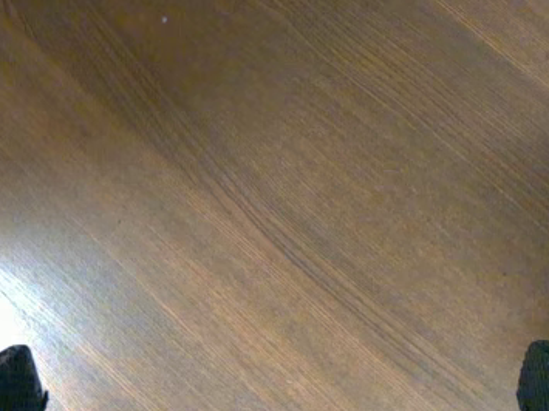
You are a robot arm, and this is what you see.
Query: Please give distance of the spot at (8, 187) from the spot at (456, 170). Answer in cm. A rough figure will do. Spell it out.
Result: Forty-two centimetres.
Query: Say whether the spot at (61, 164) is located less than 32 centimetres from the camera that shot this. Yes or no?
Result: No.
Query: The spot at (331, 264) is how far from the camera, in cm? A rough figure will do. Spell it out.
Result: Forty-five centimetres.
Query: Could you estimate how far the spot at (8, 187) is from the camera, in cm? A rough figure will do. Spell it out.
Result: Forty-nine centimetres.
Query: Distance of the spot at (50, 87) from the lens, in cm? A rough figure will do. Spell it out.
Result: Fifty centimetres.
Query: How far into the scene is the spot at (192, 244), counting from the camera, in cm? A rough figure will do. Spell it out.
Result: Forty-six centimetres.
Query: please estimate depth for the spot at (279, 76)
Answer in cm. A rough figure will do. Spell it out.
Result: Forty-seven centimetres.
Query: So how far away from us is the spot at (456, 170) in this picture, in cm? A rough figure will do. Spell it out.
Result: Forty-four centimetres.
